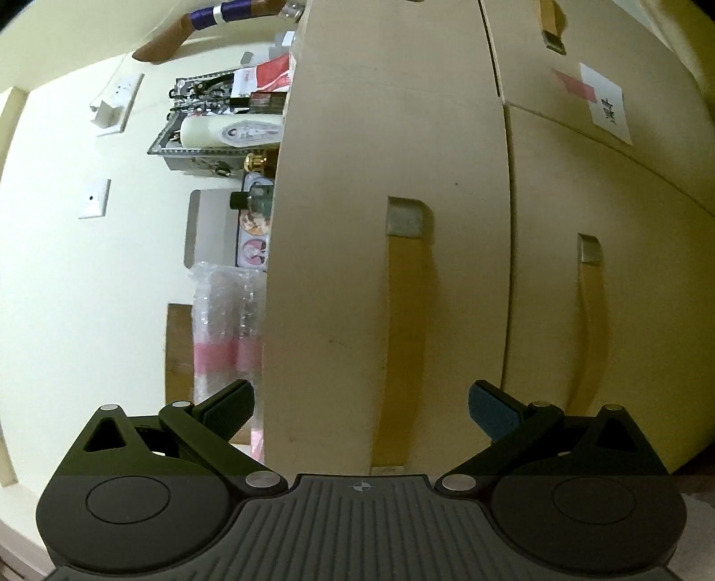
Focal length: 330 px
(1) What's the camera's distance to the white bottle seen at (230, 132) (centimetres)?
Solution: around 28.2 cm
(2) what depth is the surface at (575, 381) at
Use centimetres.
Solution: around 22.3 cm
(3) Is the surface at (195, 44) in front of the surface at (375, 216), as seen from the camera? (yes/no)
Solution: no
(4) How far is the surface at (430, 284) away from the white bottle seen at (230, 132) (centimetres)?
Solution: around 25.0 cm
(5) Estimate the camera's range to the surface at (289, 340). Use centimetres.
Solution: around 18.8 cm
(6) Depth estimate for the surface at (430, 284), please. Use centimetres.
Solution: around 19.8 cm
